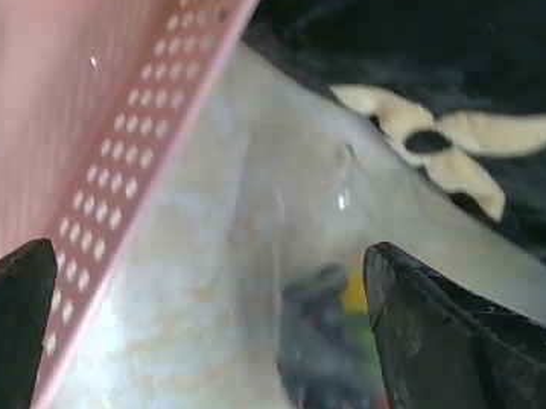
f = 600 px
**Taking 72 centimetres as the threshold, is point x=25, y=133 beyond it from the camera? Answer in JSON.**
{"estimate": false}

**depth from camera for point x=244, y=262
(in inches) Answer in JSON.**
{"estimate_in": 15}

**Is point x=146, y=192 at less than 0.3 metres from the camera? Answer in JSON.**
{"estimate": true}

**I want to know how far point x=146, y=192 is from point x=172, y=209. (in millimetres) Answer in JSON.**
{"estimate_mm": 101}

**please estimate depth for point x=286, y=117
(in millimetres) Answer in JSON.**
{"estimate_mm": 383}

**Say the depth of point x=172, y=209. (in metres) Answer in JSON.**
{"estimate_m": 0.35}

